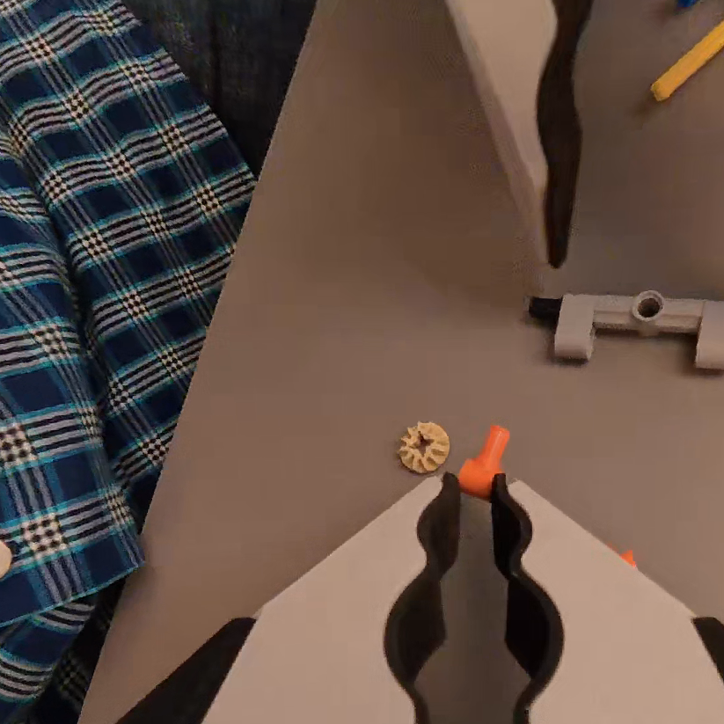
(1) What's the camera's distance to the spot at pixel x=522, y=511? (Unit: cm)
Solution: 11.2 cm
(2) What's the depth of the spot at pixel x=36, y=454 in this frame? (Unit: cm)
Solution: 16.7 cm
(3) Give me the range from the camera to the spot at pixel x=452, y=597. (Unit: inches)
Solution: 6.1 in
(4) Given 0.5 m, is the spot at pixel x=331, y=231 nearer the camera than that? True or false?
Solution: true
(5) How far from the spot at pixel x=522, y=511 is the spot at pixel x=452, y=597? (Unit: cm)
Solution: 5.3 cm
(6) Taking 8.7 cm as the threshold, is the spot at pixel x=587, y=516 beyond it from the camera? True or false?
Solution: true
